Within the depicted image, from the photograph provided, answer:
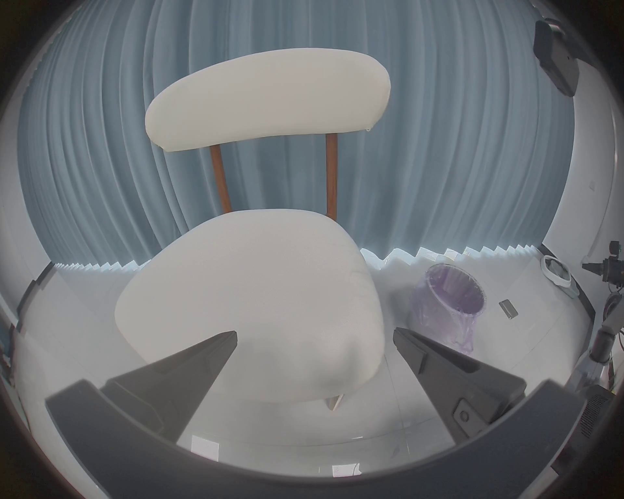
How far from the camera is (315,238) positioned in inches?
11.26

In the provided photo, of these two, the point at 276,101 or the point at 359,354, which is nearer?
the point at 359,354

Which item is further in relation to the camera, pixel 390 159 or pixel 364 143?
pixel 390 159

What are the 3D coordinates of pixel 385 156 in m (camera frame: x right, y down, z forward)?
(0.313, -0.401, 0.630)

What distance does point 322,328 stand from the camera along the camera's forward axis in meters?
0.161

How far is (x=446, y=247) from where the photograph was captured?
0.859 metres

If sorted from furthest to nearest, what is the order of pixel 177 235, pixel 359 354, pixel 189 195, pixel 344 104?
pixel 177 235 > pixel 189 195 > pixel 344 104 > pixel 359 354

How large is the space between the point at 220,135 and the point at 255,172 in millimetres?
256

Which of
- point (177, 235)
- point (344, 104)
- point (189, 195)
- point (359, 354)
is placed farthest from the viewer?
point (177, 235)

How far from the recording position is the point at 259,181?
1.911ft

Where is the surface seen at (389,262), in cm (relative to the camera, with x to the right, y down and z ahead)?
(43.6, 6.9, 90.5)

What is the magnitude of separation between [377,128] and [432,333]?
750 mm

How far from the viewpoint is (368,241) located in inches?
35.49

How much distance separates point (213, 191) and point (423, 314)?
2.822 ft

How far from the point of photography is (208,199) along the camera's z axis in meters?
0.615

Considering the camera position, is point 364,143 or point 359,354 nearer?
point 359,354

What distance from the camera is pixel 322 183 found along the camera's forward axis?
65.1 cm

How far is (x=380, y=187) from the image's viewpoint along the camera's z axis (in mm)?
715

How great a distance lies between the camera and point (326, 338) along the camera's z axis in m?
0.153

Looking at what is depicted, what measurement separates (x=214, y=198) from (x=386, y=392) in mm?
914

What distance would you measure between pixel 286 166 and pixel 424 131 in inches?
24.78

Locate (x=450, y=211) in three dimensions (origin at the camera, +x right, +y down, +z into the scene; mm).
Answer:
(756, -210, 747)

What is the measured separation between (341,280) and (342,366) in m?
0.101
